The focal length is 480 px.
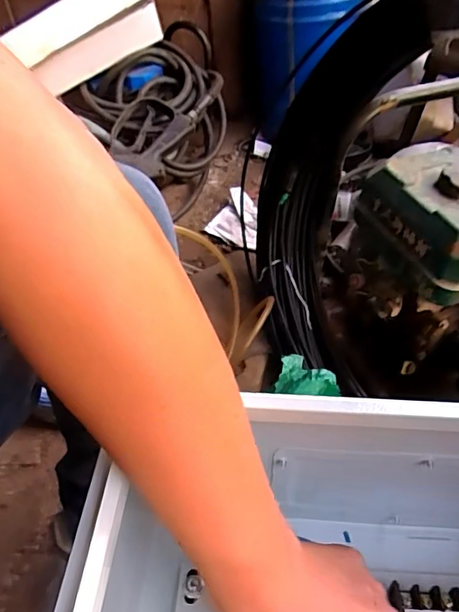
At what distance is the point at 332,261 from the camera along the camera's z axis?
1011 mm

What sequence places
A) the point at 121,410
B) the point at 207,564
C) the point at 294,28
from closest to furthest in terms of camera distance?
the point at 121,410 → the point at 207,564 → the point at 294,28

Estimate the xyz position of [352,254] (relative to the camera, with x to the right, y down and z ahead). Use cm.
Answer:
(22.8, -9.2, 89.8)

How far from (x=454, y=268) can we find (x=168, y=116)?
0.654 metres

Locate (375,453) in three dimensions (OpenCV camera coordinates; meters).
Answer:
(0.098, 0.099, 0.312)

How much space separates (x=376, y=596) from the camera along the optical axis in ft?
0.836

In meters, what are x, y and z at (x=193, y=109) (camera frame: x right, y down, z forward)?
(-0.072, -0.393, 1.018)

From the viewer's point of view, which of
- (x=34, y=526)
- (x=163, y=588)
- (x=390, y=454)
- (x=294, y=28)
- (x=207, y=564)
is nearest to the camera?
(x=207, y=564)

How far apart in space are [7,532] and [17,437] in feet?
0.460

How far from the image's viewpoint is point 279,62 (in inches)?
46.32

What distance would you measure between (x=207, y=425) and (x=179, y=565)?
0.247m

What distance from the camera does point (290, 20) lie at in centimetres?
110.0

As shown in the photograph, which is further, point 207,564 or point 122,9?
point 122,9

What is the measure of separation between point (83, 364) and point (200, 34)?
1205 millimetres

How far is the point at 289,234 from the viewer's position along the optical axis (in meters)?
0.795

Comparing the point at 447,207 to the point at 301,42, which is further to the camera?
the point at 301,42

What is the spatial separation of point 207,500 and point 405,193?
0.608 m

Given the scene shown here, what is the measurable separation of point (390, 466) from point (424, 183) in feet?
1.689

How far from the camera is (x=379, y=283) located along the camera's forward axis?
2.602 feet

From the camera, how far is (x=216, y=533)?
198 mm

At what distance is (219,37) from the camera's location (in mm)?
1321

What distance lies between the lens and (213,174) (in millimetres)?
1305

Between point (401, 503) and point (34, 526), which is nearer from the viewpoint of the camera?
point (401, 503)
